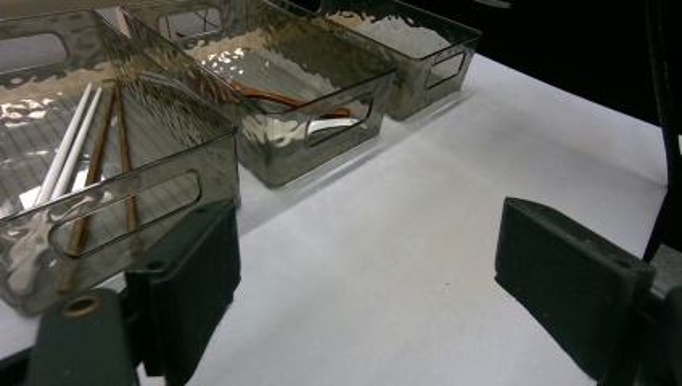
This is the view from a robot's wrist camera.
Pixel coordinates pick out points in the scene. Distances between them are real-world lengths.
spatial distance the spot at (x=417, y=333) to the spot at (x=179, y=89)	253 millimetres.
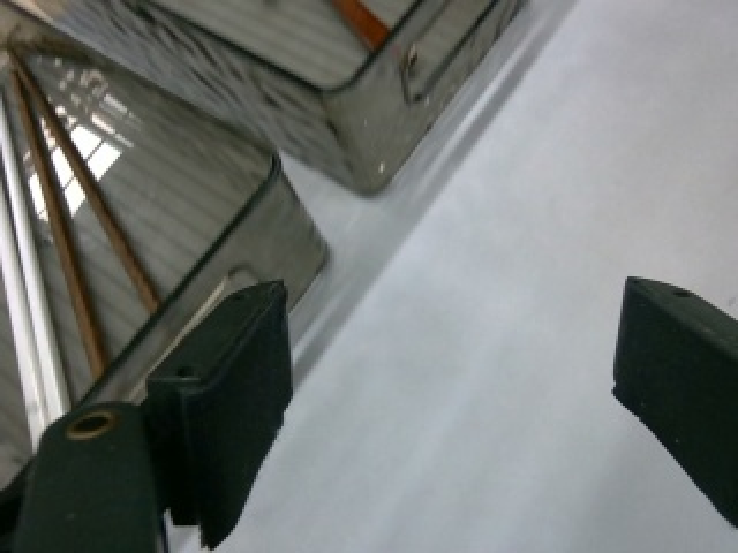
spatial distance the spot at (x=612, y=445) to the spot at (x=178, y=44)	240 millimetres.
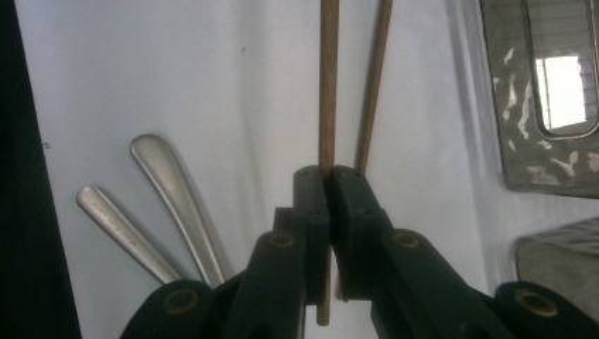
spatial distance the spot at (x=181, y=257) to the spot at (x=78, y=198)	59 millimetres.
